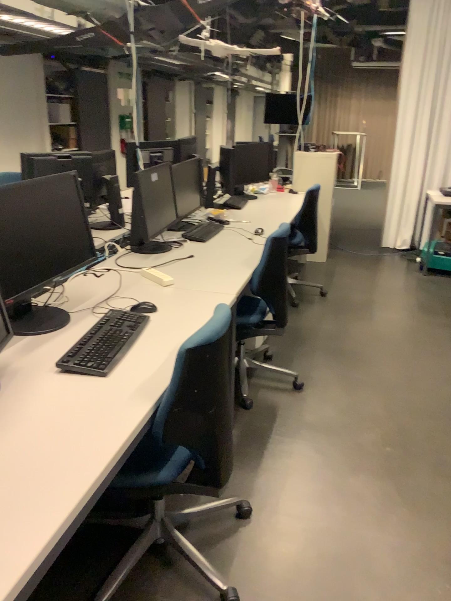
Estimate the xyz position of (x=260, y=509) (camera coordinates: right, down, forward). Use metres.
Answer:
(0.14, 0.86, 1.98)

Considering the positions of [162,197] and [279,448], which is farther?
[162,197]

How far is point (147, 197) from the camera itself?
2.93 metres

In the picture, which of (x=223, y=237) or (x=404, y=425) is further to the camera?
(x=223, y=237)

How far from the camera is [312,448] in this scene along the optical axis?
2350 mm

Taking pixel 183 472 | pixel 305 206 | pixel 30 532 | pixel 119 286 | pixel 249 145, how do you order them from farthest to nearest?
pixel 249 145 > pixel 305 206 > pixel 119 286 > pixel 183 472 > pixel 30 532

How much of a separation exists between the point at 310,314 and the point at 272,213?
33.1 inches

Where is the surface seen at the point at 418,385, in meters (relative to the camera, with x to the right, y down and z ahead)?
(1.14, 0.54, 2.92)

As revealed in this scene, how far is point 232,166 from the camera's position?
4.42m

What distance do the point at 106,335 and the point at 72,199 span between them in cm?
56

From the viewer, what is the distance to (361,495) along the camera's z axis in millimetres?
2057

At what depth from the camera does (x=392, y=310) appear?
402 centimetres

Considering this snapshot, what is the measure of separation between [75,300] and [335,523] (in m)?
1.37

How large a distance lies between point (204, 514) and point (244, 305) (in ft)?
3.49

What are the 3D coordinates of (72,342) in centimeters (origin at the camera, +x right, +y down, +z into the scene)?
(-52, 17, 170)

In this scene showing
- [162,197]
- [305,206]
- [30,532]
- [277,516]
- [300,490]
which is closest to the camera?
[30,532]

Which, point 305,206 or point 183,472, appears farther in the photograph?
point 305,206

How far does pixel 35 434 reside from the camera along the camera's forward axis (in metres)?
1.23

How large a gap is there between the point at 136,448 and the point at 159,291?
938 millimetres

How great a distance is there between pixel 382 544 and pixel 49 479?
1.33m

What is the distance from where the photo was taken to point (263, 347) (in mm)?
3168

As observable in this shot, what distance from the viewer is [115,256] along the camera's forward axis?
275cm

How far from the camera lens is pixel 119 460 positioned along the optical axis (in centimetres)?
122
